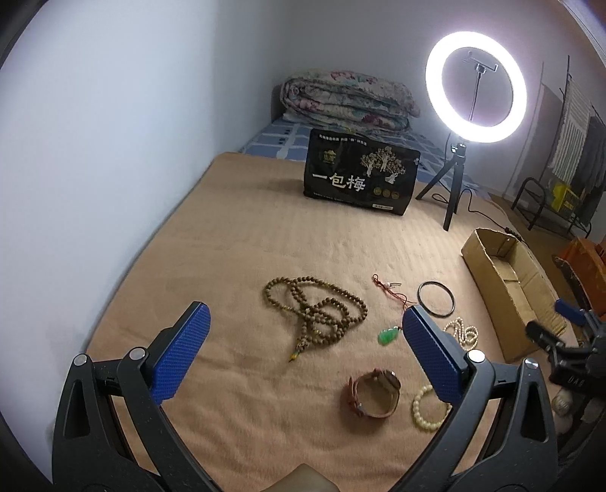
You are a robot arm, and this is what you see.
Q: Tell me how far into the scene point <160, 95> sits, measured from the camera.
A. 292 mm
B. 483 mm
C. 798 mm
A: A.
Q: I'm trying to tell which is farther from the camera, point <330, 421> or point <309, 299>.
A. point <309, 299>
B. point <330, 421>
A: A.
Q: What is the depth value of point <355, 78>?
A. 951 mm
B. 3437 mm
C. 6534 mm
D. 1808 mm
A: A.
Q: does the camera sit more than 600 mm from point <142, 284>
A. Yes
B. No
A: B.
